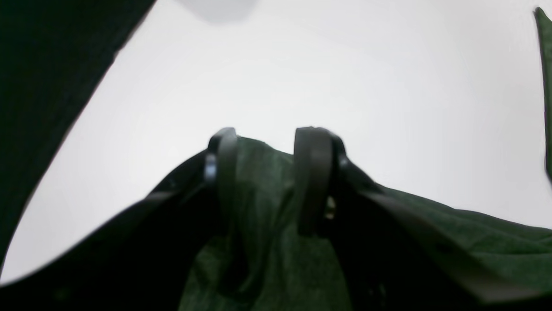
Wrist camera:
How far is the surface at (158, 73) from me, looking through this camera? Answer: 20.2 cm from the camera.
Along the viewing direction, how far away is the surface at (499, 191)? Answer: The camera is 20.1 cm from the surface at (499, 191).
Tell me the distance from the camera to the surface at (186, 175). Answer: Looks like 8.7 cm.
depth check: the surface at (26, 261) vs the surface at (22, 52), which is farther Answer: It would be the surface at (22, 52).
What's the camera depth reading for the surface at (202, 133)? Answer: Roughly 18.7 cm.
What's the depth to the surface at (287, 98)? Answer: I'd estimate 20.8 cm.
